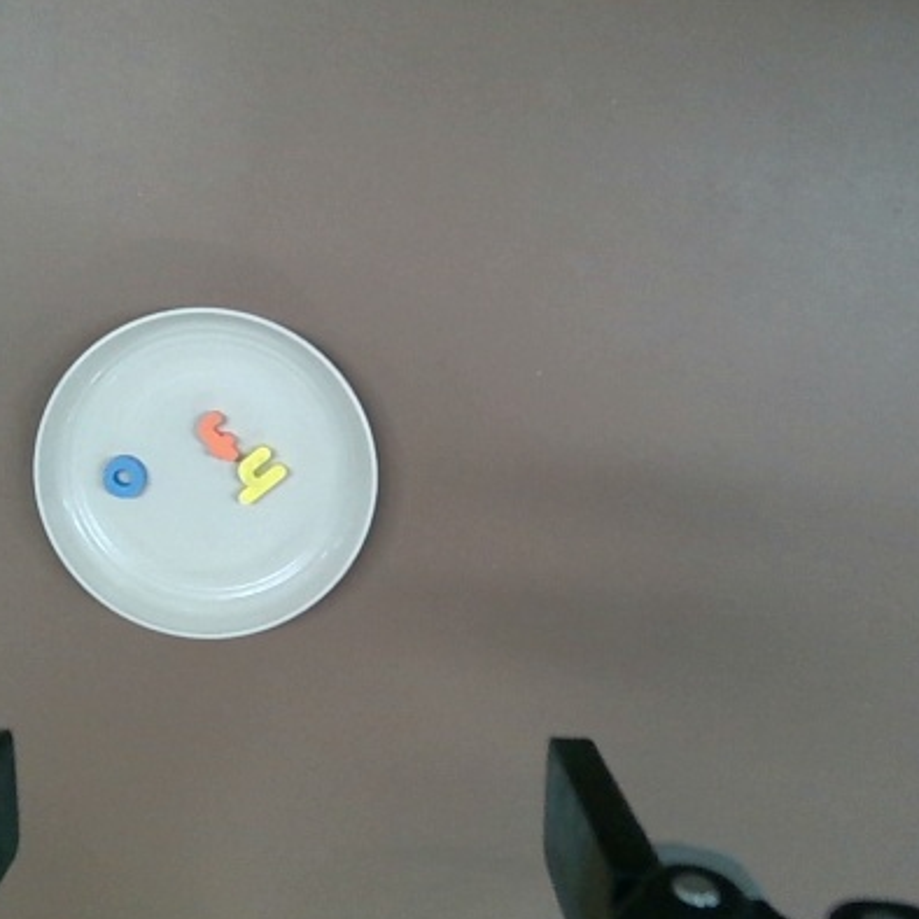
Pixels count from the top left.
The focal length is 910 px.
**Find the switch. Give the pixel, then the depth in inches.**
The camera can't see the switch from here.

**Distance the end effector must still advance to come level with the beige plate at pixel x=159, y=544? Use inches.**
approx. 15.2 in

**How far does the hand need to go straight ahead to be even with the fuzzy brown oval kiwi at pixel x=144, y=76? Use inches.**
There isn't a fuzzy brown oval kiwi in this view.

